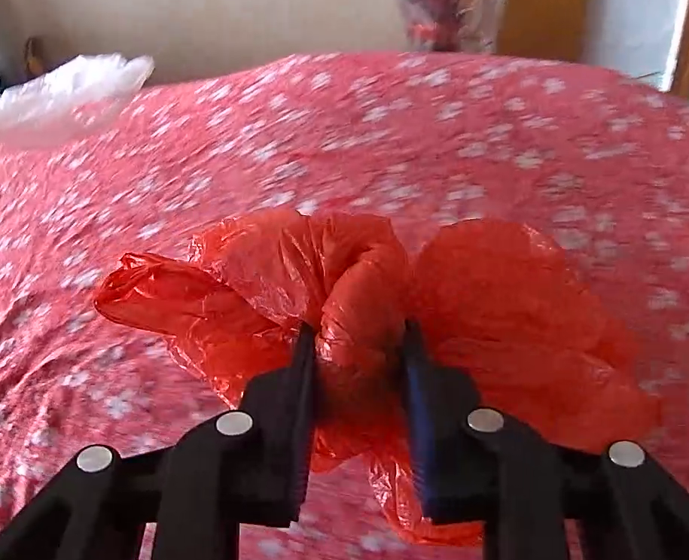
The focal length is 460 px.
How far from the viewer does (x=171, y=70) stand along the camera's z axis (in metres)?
0.846

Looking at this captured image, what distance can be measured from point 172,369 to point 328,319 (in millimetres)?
86

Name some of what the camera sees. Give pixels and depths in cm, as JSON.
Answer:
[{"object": "red bag", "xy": [361, 284], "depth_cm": 11.3}, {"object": "bed", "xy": [588, 181], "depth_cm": 19.0}]

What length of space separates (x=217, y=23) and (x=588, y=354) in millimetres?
860

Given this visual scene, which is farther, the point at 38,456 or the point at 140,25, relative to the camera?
the point at 140,25

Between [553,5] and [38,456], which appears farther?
[553,5]

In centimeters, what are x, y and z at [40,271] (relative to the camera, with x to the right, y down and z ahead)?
(-15.6, 0.1, 20.3)

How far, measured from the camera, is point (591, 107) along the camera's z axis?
212 millimetres

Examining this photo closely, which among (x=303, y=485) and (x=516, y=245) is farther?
(x=516, y=245)

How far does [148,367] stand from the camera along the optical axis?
0.542 feet

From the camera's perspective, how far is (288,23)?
2.405 feet

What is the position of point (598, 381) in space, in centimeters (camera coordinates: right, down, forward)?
(6.7, 2.9, 11.0)

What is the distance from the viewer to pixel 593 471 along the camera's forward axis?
0.071 metres

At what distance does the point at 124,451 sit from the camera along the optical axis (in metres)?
0.145

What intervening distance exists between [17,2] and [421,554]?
1204 mm

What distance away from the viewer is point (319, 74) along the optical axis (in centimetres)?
25.1

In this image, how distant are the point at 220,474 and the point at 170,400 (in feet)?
0.321

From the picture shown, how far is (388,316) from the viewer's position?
0.370 ft
